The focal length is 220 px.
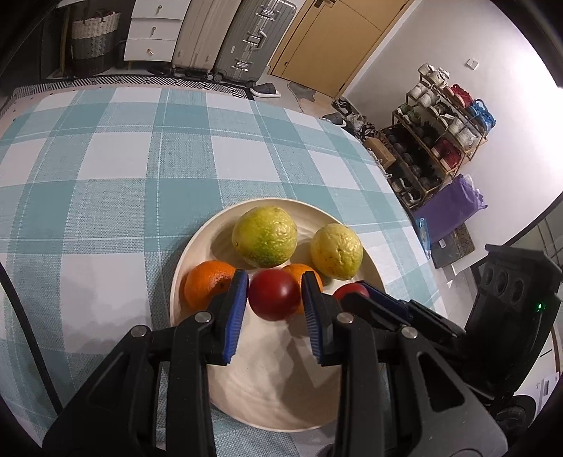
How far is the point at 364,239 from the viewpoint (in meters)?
0.27

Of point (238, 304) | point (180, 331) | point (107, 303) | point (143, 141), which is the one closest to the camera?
point (180, 331)

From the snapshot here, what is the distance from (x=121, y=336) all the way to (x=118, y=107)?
0.27 m

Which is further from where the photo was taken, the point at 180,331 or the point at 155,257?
the point at 155,257

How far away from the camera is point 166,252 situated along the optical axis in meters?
0.15

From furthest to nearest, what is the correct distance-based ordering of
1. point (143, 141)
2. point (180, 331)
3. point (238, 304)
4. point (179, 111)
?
point (179, 111) > point (143, 141) > point (238, 304) > point (180, 331)

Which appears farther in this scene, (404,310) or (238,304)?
(404,310)

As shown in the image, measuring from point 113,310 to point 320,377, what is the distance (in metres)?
0.17

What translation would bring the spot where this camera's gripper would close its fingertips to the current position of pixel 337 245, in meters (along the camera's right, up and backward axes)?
(0.051, 0.014, -0.043)

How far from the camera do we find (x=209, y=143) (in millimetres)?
239

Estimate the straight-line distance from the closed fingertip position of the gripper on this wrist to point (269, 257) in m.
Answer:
0.02

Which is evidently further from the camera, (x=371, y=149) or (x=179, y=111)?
(x=371, y=149)

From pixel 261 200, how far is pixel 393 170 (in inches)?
68.47

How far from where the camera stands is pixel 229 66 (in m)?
1.36

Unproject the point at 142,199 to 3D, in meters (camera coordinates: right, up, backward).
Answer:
(-0.118, 0.019, -0.164)

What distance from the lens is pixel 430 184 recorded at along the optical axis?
1.30 meters

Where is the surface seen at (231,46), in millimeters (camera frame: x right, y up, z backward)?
(-339, 1311, -1210)

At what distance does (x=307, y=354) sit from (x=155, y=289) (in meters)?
0.13

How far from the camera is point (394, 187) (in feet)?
4.97

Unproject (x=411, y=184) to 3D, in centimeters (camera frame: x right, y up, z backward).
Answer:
(108.1, 28.9, -147.0)

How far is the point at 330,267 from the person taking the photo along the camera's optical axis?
0.17 metres

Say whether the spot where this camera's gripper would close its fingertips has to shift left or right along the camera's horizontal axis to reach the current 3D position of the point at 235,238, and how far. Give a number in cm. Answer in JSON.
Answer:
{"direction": "left", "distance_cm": 2.7}

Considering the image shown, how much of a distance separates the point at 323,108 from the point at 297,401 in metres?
2.45

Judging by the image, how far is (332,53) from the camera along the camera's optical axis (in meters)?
1.94

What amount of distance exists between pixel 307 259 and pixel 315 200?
91 mm

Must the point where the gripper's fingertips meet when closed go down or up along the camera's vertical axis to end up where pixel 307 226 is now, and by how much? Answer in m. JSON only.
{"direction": "up", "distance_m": 0.029}

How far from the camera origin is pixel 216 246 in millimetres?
159
